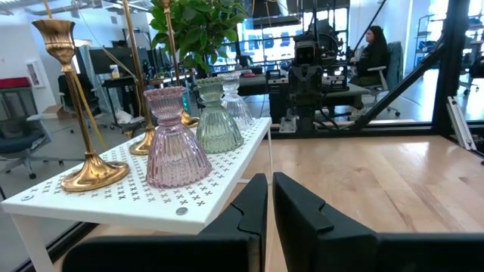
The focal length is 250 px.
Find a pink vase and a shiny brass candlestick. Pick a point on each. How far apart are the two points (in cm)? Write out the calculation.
Pink vase: pixel (178, 163), depth: about 23.4 cm
Shiny brass candlestick: pixel (100, 173), depth: about 25.3 cm
Difference across the image: about 8.8 cm
Depth difference = 25.3 - 23.4 = 1.9 cm
Distance = sqrt(difference across the image^2 + depth difference^2) = sqrt(8.8^2 + 1.9^2) = 9.0 cm
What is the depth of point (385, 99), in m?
0.671
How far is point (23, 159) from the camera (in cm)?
293.4
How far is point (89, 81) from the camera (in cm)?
453.9
